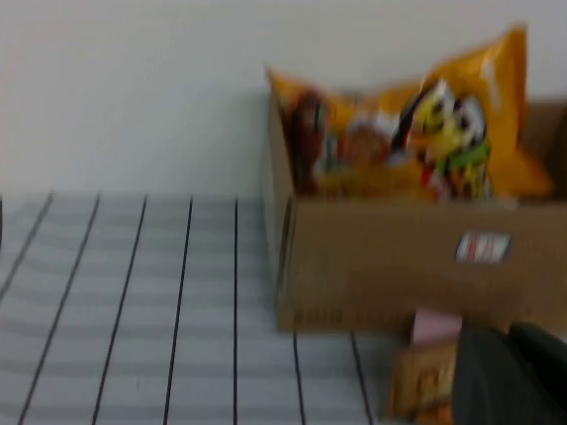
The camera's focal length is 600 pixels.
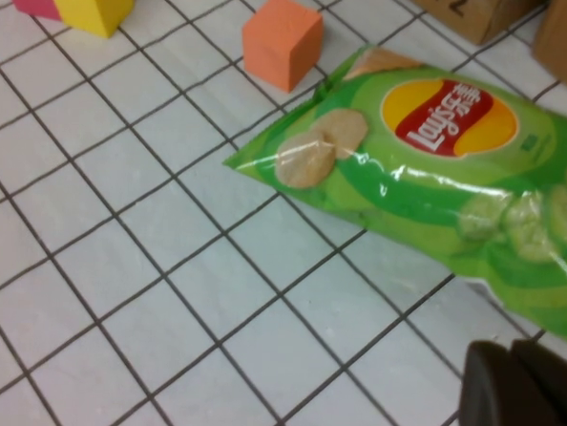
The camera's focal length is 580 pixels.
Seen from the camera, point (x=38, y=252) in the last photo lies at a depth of 0.306 metres.
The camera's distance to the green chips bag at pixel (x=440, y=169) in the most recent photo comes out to 0.258 metres.
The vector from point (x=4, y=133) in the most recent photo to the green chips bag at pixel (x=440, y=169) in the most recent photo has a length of 0.252 metres.
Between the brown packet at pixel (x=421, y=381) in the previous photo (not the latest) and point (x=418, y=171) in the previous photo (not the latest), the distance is 0.177 metres.
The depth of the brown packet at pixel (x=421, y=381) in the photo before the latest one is 0.422 metres.
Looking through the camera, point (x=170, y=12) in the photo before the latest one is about 0.540 metres away.
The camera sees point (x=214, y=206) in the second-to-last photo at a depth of 0.653 metres.
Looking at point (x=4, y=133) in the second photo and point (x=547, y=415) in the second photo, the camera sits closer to point (x=547, y=415) in the second photo.
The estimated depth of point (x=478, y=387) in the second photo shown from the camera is 0.106 metres.
